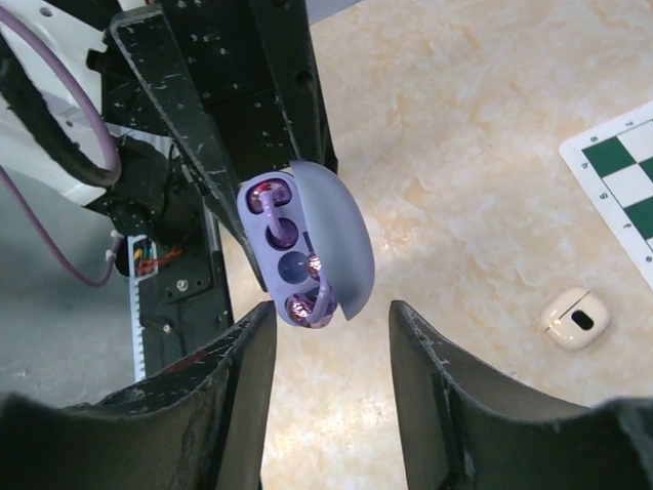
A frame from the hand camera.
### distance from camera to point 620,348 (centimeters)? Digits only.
37.4

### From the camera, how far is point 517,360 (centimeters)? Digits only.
39.9

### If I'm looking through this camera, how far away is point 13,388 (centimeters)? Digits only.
57.5

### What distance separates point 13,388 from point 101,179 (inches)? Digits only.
21.6

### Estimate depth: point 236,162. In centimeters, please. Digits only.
23.9

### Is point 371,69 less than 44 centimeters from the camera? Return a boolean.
false

